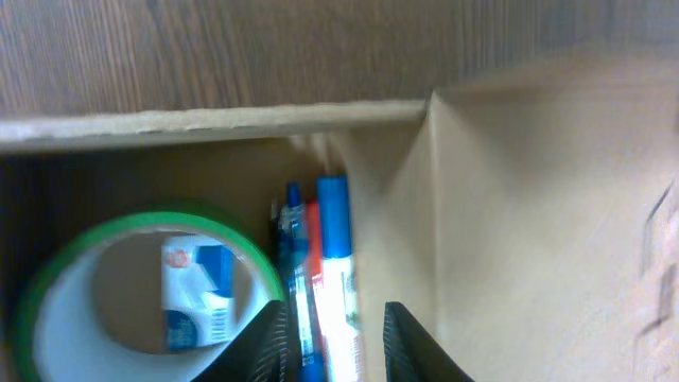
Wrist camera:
Query: What's the lateral misalignment of the green tape roll relative to the jaws in m? Digits only. Use signs: + is right.
Result: -0.100
Query: How far away along the pointing direction is the green tape roll from the gripper fingertips in m? Digits only.
Result: 0.021
